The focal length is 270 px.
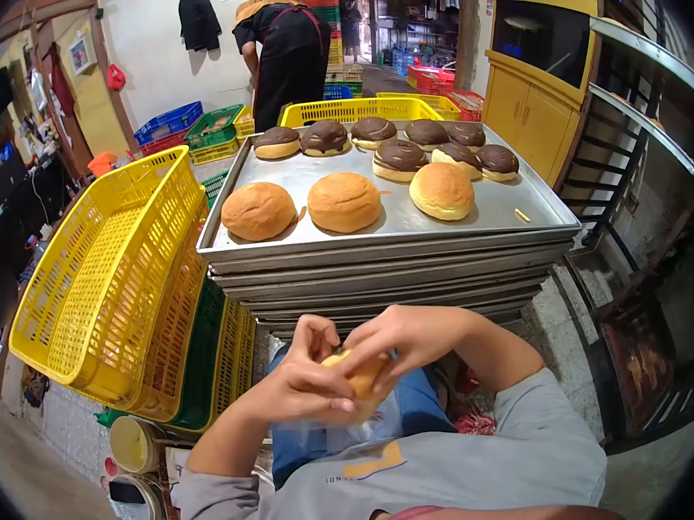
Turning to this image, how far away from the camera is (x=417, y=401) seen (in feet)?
1.396

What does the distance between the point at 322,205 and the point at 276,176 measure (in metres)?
0.202

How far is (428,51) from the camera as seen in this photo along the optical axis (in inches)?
138.78

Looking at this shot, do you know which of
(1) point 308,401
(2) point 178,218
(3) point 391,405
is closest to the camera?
(1) point 308,401

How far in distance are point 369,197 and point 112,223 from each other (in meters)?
0.783

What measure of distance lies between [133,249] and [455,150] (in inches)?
25.28

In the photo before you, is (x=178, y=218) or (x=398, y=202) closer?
(x=398, y=202)

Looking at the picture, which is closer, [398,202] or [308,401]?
[308,401]

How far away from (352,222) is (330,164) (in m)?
0.228

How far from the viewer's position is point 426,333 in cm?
22.9

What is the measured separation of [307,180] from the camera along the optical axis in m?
0.503

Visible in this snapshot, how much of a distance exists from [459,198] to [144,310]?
0.580 metres

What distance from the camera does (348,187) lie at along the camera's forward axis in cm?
37.6

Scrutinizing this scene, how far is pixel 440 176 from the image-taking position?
399mm

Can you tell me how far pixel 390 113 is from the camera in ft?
3.469

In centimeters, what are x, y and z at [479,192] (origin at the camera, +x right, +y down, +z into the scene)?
(26.6, -13.2, 47.5)

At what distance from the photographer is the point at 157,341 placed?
393 millimetres

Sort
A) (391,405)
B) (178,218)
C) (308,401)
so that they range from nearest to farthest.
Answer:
(308,401) → (391,405) → (178,218)

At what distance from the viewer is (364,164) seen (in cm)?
53.6

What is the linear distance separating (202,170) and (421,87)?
2486 millimetres

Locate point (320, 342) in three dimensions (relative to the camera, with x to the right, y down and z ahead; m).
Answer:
(-0.026, 0.083, 0.257)

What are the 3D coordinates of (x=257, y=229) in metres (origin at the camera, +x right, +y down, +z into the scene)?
(-0.130, -0.044, 0.373)
